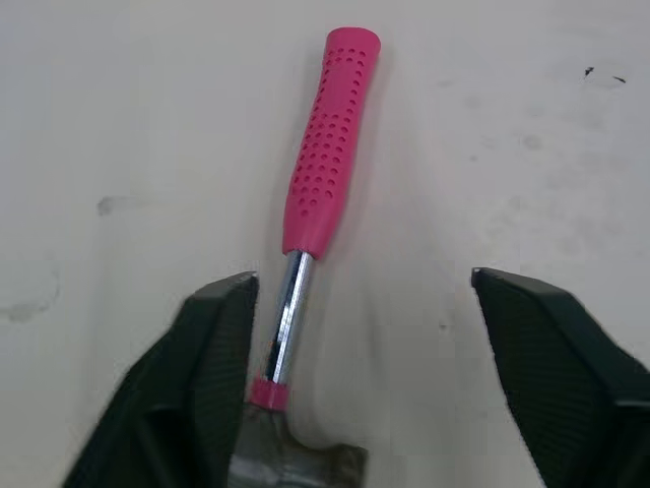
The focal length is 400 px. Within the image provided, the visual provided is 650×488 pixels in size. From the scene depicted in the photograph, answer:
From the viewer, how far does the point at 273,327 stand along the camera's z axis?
12.3cm

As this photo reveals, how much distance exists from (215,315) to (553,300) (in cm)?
6.2

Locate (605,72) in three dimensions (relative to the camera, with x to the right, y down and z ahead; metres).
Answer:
(0.107, -0.067, 0.152)

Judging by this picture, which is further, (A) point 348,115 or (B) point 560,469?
(A) point 348,115

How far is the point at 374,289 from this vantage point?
132mm

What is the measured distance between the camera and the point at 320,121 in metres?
0.150

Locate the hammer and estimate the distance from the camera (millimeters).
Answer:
[323,192], 138 millimeters

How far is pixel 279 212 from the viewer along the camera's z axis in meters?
0.151

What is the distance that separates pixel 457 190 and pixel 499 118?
0.115 ft

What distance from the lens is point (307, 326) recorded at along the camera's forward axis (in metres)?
0.131

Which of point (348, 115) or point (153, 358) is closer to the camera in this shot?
point (153, 358)

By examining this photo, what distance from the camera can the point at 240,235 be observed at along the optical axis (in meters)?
0.148

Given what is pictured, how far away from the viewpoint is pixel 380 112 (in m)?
0.159

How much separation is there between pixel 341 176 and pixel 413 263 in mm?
39

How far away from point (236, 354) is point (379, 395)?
54 millimetres

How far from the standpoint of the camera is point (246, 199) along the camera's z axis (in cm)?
15.4

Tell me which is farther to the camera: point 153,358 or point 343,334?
point 343,334

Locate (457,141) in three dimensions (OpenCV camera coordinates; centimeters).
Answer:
(4.9, -4.0, 14.9)
